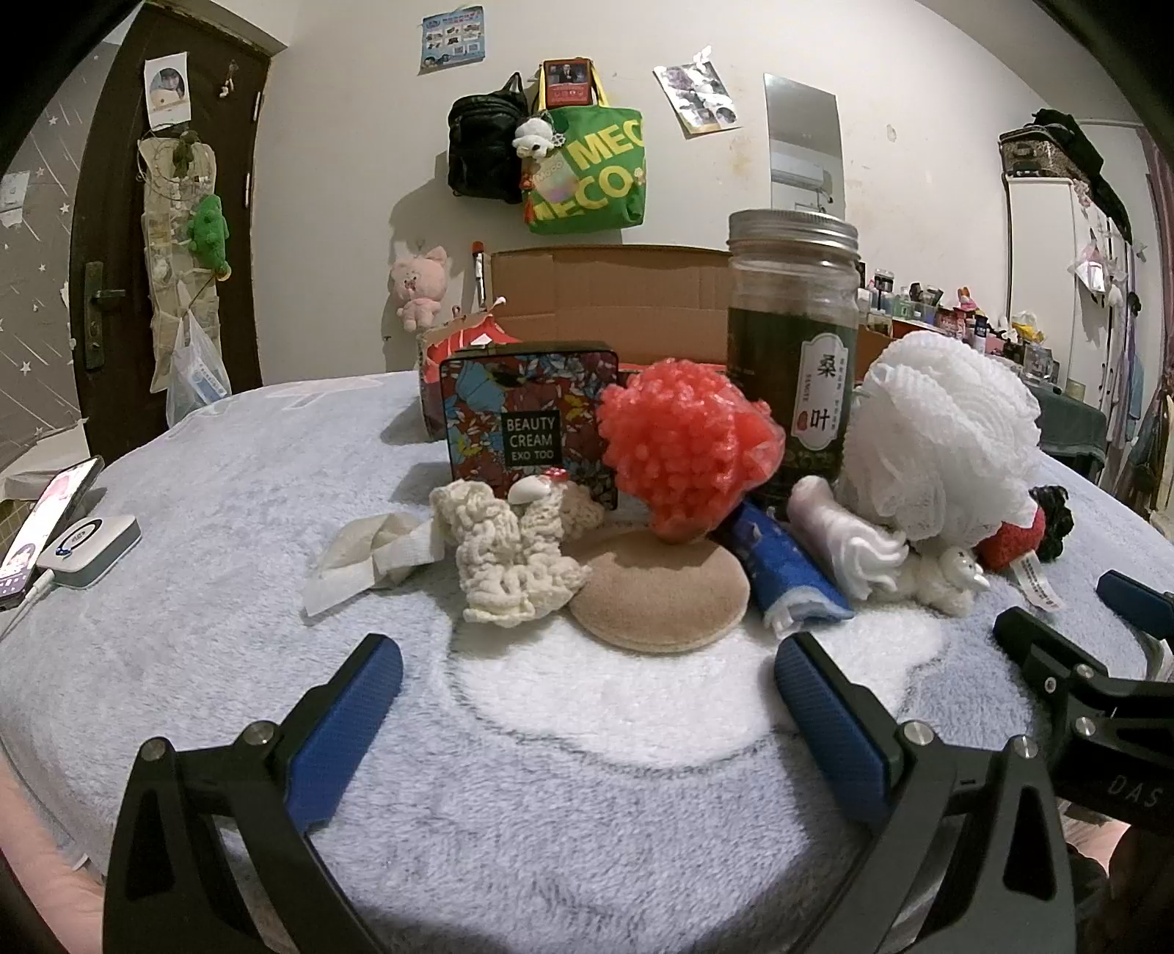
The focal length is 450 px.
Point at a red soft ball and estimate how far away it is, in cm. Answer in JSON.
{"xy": [690, 445], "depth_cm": 11.5}
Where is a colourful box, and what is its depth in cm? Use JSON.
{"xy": [519, 405], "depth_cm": 16.5}
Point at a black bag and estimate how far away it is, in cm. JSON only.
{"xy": [483, 160], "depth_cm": 88.5}
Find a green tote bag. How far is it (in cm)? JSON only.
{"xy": [588, 187], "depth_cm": 92.8}
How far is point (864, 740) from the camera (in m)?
0.06
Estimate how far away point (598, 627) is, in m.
0.12
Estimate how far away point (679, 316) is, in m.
0.47
